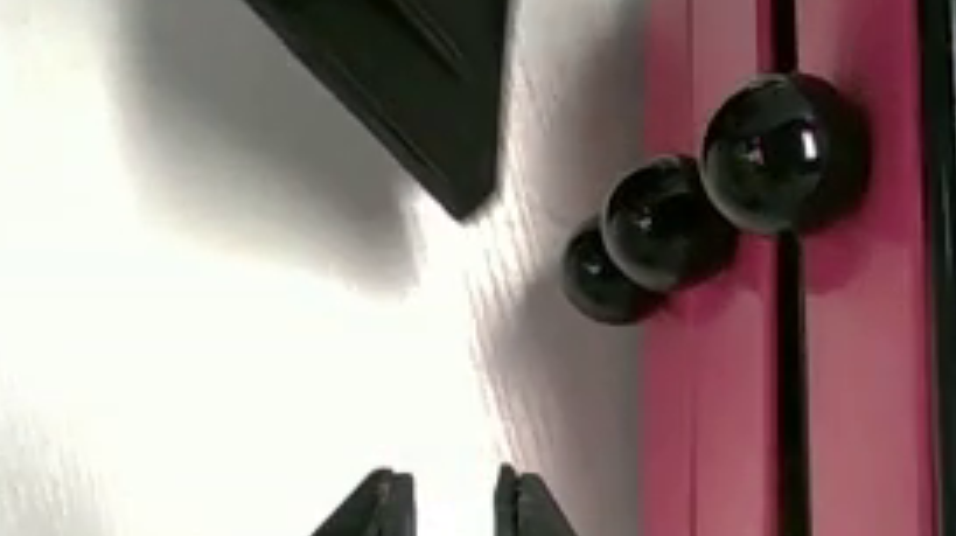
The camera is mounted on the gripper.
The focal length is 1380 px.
If x were measured leftward from the right edge, which of the round black knob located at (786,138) and the image centre would have the higher x, the centre or the object?
The centre
If you counted objects on each side of the photo's vertical midline, which side's count, left or right, would include the round black knob?
Right
